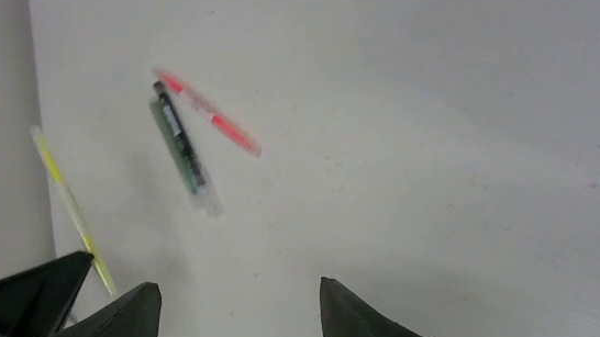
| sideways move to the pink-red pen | left: 1.6cm |
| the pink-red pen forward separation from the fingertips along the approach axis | 21.1cm |
